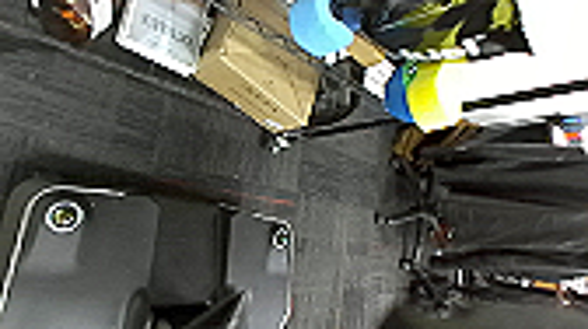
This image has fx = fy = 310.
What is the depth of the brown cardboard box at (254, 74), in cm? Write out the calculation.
Real size ≈ 31.7 cm
Opposite edges: (208, 46), (309, 109)
Size in the image = √((309 - 208)² + (109 - 46)²) = 119 px
Depth = focal length × real size / size in the image = 310 × 31.7 / 119 = 82.6 cm
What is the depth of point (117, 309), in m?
0.582
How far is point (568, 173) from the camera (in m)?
1.210
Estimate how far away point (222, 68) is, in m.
0.733
